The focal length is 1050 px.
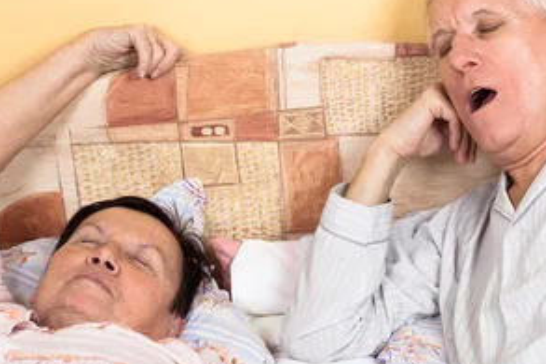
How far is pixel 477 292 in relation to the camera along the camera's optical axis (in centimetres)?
167

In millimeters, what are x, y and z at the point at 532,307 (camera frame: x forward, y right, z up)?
(1539, 388, -187)

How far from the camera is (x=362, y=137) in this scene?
194 centimetres

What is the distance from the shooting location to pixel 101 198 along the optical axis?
6.53 feet

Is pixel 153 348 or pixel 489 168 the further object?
pixel 489 168

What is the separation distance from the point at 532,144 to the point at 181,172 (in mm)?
667

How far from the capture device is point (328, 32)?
2.01 meters

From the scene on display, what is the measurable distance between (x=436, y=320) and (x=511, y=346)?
28cm

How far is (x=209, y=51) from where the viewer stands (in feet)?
6.69

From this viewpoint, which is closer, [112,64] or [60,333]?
[60,333]

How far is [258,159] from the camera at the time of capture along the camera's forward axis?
77.0 inches

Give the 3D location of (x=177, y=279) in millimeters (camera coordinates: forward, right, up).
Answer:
(1775, -158, -163)

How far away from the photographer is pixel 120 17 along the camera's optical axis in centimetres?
204

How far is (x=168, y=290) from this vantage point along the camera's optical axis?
5.74 ft

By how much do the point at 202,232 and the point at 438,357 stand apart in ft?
1.68

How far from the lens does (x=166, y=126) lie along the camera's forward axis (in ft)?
6.44

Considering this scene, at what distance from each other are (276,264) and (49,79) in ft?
1.68

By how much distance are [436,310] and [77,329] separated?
24.0 inches

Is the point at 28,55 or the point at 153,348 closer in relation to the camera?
the point at 153,348

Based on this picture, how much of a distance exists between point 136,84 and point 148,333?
487 mm

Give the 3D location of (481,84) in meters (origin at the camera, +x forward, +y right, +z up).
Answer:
(1.63, 0.33, 0.15)
